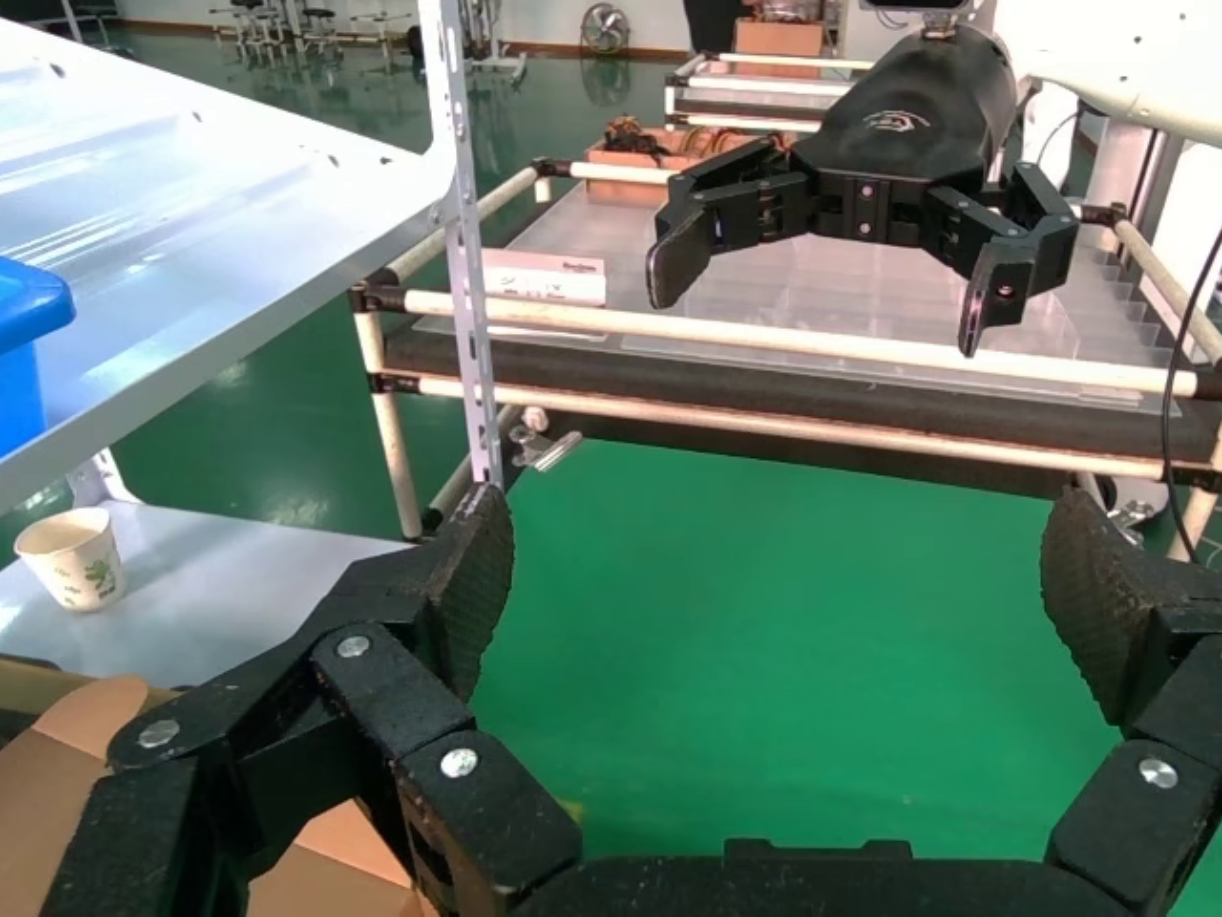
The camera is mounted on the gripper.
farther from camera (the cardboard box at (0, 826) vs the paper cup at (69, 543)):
paper cup
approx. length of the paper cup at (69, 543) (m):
0.094
